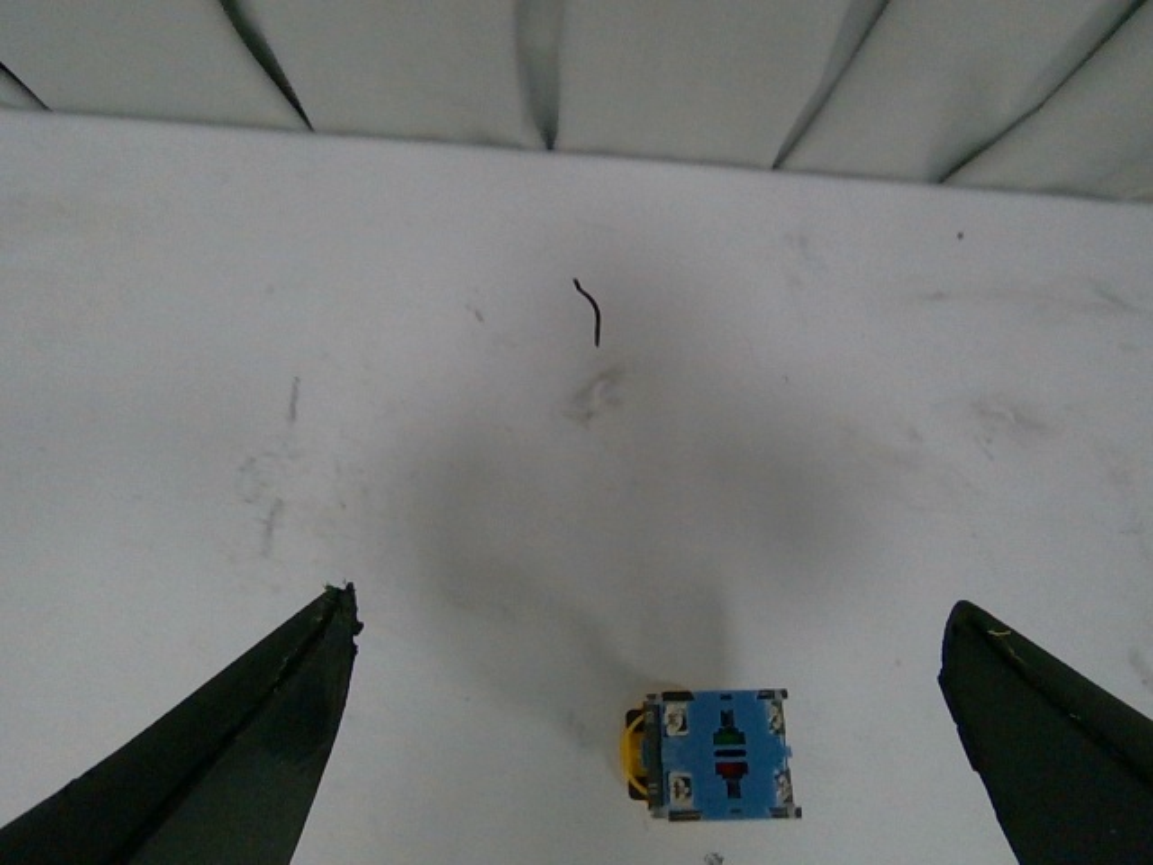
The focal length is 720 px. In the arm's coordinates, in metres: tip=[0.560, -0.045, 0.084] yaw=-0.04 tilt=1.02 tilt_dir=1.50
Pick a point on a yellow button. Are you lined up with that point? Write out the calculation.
Yellow button: pixel (721, 755)
Spot straight below the gripper: (568, 729)
Error right in the image: about 0.033 m
Error up in the image: about -0.014 m
Image right, in the arm's axes = (cos(yaw), sin(yaw)) = (cos(-0.04), sin(-0.04)) = (0.999, -0.040)
Image up, in the arm's axes = (-sin(yaw), cos(yaw)) = (0.040, 0.999)
Move = error right * image right + error up * image up = 0.033 * (0.999, -0.040) + (-0.014) * (0.040, 0.999) = (0.032, -0.015) m
Goal = tip + move = (0.560, -0.045) + (0.032, -0.015) = (0.592, -0.060) m
Length of the move = sqrt(0.032^2 + (-0.015)^2) = 0.035 m
Lined up (within 0.02 m)? 0.035 >= 0.02, so no
